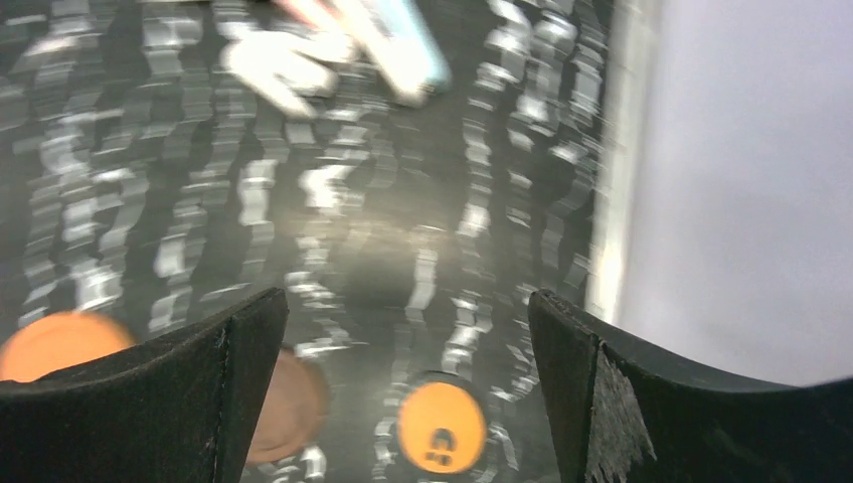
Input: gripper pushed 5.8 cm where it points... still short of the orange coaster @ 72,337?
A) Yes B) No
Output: A) Yes
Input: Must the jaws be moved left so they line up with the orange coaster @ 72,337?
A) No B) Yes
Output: B) Yes
